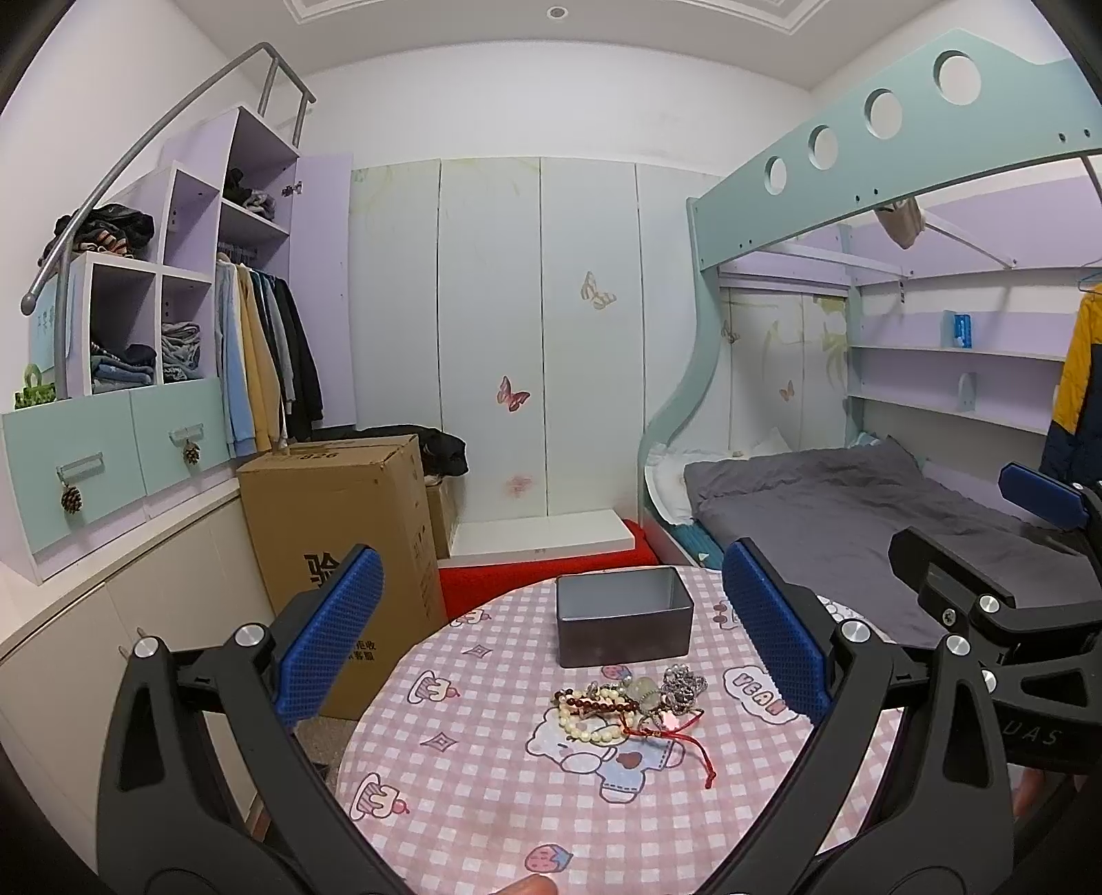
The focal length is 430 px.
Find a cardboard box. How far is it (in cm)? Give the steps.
Location: (441, 501)
Edges: (437, 475), (449, 557)
Span in the image = √((449 - 437)² + (557 - 475)²) = 83 px
Physical span ≈ 27.1 cm
Distance from the camera = focal length × physical span / span in the image = 430 × 27.1 / 83 = 140.4 cm
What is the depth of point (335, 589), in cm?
8.4
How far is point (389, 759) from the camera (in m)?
0.258
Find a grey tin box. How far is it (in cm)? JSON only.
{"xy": [648, 613], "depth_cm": 38.6}
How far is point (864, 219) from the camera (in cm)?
147.7
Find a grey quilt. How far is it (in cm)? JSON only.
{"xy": [824, 514], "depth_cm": 110.0}
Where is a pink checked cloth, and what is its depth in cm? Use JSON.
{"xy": [461, 778], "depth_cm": 24.8}
